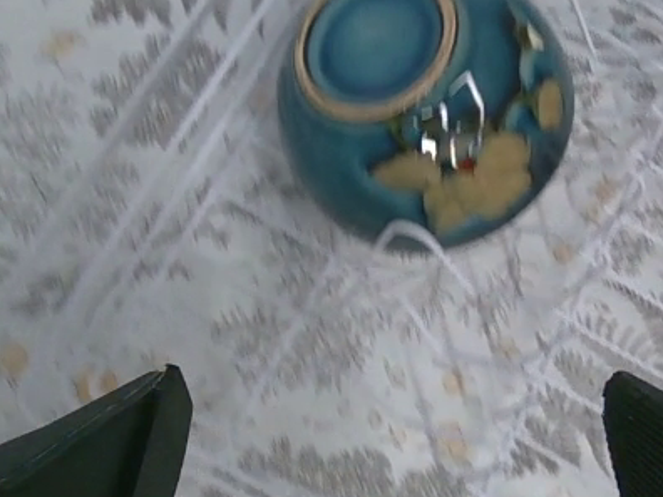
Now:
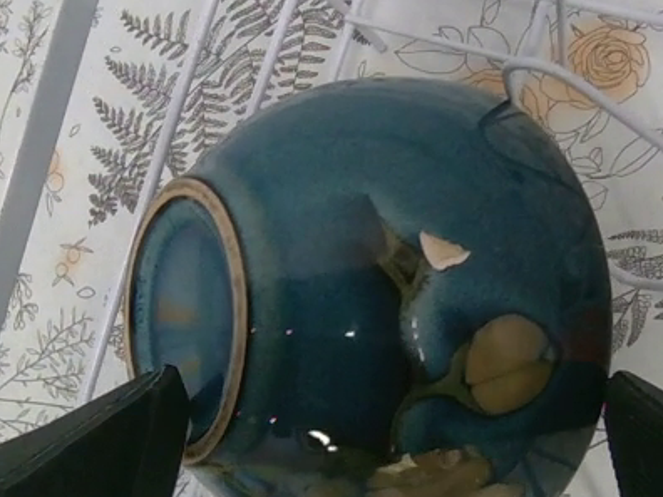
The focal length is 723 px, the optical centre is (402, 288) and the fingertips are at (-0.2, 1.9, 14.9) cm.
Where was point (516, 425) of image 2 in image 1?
[548, 133]
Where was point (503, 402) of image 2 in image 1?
[548, 117]
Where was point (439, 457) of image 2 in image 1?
[519, 139]
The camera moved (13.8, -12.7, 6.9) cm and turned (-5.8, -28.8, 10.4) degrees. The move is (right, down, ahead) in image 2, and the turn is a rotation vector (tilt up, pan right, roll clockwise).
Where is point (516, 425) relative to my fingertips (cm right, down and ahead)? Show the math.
Same point in image 1: (548, 133)
Lens distortion: small
Without the rotation = (548, 133) rotated by (5.8, 28.8, -10.4) degrees = (972, -73)
Disparity in y = -73 - 425 = -498 px
Pixels from centre = -73 - 288 = -361 px
Depth = (focal length * move down - pixels from centre * move ahead) / disparity = (723 * (-12.7) - (-361) * 6.9) / (-498) = (-9182.1 - (-2490.9)) / (-498) = -6691.2 / (-498) = 13.4 cm
Right of the camera = (x - centre x) * depth / focal length = (516 - 402) * 13.4 / 723 = 2.1 cm
Down from the camera = (y - centre y) * depth / focal length = (425 - 288) * 13.4 / 723 = 2.5 cm
From the fingertips = (right, down, depth) - fingertips = (2.1, 2.5, 13.4) - (-0.2, 1.9, 14.9) = (2.3, 0.6, -1.5) cm
Would closing now pinch that exact spot? maybe
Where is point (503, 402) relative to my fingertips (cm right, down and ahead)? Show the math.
Same point in image 1: (548, 117)
Lens distortion: small
Without the rotation = (548, 117) rotated by (5.8, 28.8, -10.4) degrees = (968, -94)
Disparity in y = -94 - 402 = -496 px
Pixels from centre = -94 - 288 = -382 px
Depth = (focal length * move down - pixels from centre * move ahead) / disparity = (723 * (-12.7) - (-382) * 6.9) / (-496) = (-9182.1 - (-2635.8)) / (-496) = -6546.3 / (-496) = 13.2 cm
Right of the camera = (x - centre x) * depth / focal length = (503 - 402) * 13.2 / 723 = 1.8 cm
Down from the camera = (y - centre y) * depth / focal length = (402 - 288) * 13.2 / 723 = 2.1 cm
From the fingertips = (right, down, depth) - fingertips = (1.8, 2.1, 13.2) - (-0.2, 1.9, 14.9) = (2.0, 0.2, -1.7) cm
Would closing now pinch that exact spot? maybe
